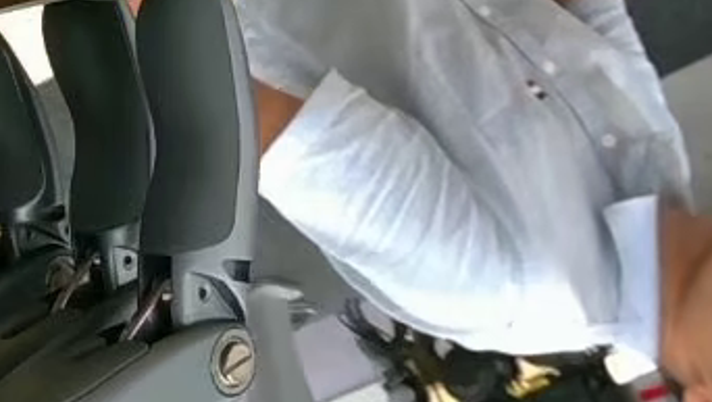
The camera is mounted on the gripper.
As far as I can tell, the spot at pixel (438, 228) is 80.1 cm from the camera.
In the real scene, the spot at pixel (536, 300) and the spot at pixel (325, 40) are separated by 35.3 cm, point to point.
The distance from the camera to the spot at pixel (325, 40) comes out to 97.6 cm.
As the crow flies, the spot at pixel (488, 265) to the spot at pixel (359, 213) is 12.9 cm.
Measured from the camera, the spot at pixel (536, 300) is 84.5 cm away.
